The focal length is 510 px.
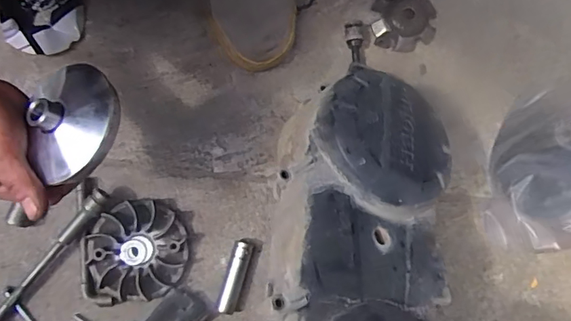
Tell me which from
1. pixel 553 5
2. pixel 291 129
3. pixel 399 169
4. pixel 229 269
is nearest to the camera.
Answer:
pixel 399 169

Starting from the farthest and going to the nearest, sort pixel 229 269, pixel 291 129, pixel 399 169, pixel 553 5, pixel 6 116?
pixel 553 5 → pixel 229 269 → pixel 291 129 → pixel 399 169 → pixel 6 116

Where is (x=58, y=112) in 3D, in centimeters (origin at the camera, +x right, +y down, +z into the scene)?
(-18.2, -3.8, 39.5)

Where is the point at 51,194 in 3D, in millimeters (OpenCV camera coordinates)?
(-191, 28, 406)

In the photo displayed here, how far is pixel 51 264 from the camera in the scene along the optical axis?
1.816ft

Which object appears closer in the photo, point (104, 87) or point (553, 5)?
point (104, 87)

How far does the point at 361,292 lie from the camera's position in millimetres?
423

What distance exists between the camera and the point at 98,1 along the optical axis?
23.85 inches

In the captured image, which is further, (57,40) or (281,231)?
(57,40)

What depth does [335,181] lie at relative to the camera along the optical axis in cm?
45.5

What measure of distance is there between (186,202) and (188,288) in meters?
0.10

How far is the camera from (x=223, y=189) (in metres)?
0.59

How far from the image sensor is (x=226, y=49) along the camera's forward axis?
0.60m

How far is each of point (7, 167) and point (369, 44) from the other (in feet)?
1.41

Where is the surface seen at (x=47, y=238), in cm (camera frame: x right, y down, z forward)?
(-26.9, 8.7, 56.3)

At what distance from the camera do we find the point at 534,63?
2.116 feet

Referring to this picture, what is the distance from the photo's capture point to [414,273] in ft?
1.49

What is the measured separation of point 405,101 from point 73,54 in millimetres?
390

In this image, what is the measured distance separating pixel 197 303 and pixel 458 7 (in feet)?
1.55

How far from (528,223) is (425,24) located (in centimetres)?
39.7

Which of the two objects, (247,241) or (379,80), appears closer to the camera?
(379,80)

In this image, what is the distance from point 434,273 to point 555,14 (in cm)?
39.5

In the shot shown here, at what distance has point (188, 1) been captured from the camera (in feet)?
2.03
